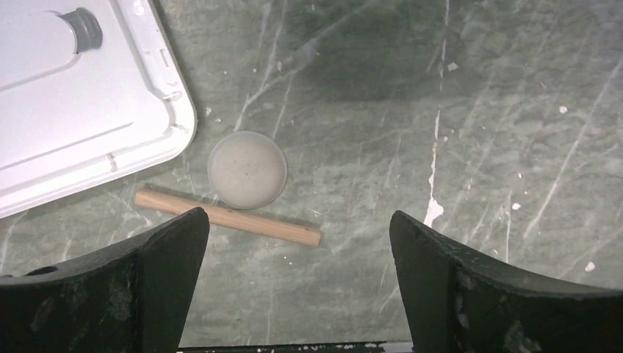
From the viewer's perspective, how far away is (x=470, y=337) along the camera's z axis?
0.243 feet

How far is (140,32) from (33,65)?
0.272 ft

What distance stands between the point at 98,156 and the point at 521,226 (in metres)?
0.373

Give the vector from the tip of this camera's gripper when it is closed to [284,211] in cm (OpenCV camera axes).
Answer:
(-1.6, 1.1, 12.4)

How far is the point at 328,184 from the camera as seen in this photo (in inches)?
10.73

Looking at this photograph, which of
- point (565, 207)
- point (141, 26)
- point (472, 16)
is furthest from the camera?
point (565, 207)

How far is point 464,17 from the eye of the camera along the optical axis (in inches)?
10.21

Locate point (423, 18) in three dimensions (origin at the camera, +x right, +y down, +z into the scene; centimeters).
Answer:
(9.2, -13.0, 25.7)

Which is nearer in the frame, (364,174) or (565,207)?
(364,174)

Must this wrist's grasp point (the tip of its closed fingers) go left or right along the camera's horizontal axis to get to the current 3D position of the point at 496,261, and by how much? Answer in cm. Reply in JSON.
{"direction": "right", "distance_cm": 5.9}

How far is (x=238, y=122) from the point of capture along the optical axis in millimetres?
257

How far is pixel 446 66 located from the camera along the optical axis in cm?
26.5

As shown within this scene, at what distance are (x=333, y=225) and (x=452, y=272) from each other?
19.7 centimetres

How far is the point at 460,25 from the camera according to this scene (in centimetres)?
26.0

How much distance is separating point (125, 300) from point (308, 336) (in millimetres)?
245

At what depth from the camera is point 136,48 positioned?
0.237m

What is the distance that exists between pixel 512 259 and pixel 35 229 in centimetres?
42.2

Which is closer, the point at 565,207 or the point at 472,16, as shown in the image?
the point at 472,16

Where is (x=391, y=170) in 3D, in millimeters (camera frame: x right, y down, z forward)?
(71, -6, 276)

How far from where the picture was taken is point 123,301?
0.083 metres

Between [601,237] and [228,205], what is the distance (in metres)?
0.356

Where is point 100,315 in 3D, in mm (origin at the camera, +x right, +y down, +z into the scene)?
(-50, 32, 74)

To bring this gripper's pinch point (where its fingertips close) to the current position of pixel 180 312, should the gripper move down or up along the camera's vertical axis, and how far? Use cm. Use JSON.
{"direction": "down", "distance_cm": 3.3}

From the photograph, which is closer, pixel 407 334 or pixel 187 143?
pixel 187 143

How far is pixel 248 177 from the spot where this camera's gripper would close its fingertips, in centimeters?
11.7

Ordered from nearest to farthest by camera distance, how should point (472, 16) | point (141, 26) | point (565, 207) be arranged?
point (141, 26), point (472, 16), point (565, 207)

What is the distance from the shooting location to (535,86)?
0.902 ft
